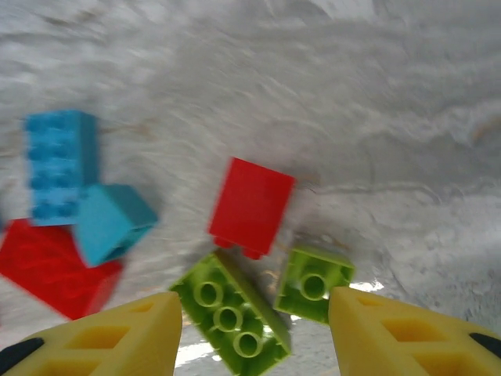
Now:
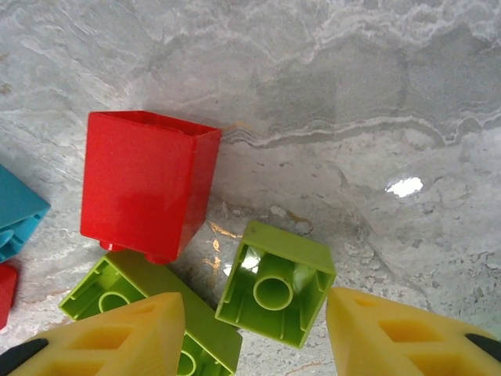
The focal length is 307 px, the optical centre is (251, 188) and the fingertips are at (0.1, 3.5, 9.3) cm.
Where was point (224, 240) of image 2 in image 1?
[286, 256]
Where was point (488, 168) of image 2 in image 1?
[469, 221]
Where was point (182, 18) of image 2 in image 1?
[279, 110]
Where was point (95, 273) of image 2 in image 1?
[200, 265]
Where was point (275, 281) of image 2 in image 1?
[315, 278]
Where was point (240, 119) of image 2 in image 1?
[309, 174]
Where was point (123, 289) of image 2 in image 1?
[217, 279]
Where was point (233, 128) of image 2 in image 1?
[303, 179]
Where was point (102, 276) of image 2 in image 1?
[203, 269]
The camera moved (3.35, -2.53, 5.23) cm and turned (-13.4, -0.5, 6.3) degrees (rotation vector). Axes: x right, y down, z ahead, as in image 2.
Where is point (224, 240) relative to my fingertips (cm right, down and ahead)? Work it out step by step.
Match in image 1: (286, 256)
Lens distortion: small
Without the rotation = (286, 256) rotated by (13.4, 0.5, -6.3) degrees = (291, 179)
Disparity in x = 291 - 224 = 67 px
Pixels from centre = 291 - 251 = 40 px
Depth = (focal length · move right - pixels from centre · move ahead) / disparity = (307 · 3.35 - 40 · 5.23) / 67 = (1028.45 - 209.2) / 67 = 819.25 / 67 = 12.2 cm
Right of the camera = (x - centre x) · depth / focal length = (224 - 251) · 12.2 / 307 = -1.1 cm
Down from the camera = (y - centre y) · depth / focal length = (240 - 188) · 12.2 / 307 = 2.1 cm
From the fingertips = (right, down, depth) - fingertips = (-1.1, 2.1, 12.2) - (0.1, 3.5, 9.3) = (-1.2, -1.4, 2.9) cm
Between the fingers? no
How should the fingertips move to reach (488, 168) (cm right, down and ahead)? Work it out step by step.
Match in image 1: (469, 221)
Lens distortion: small
Without the rotation = (469, 221) rotated by (13.4, 0.5, -6.3) degrees = (474, 124)
Disparity in y = 124 - 168 = -44 px
Pixels from centre = 124 - 188 = -64 px
Depth = (focal length · move down - pixels from centre · move ahead) / disparity = (307 · (-2.53) - (-64) · 5.23) / (-44) = (-776.71 - (-334.72)) / (-44) = -441.99 / (-44) = 10.0 cm
Right of the camera = (x - centre x) · depth / focal length = (488 - 251) · 10.0 / 307 = 7.7 cm
Down from the camera = (y - centre y) · depth / focal length = (168 - 188) · 10.0 / 307 = -0.7 cm
From the fingertips = (right, down, depth) - fingertips = (7.7, -0.7, 10.0) - (0.1, 3.5, 9.3) = (7.6, -4.2, 0.7) cm
Between the fingers? no
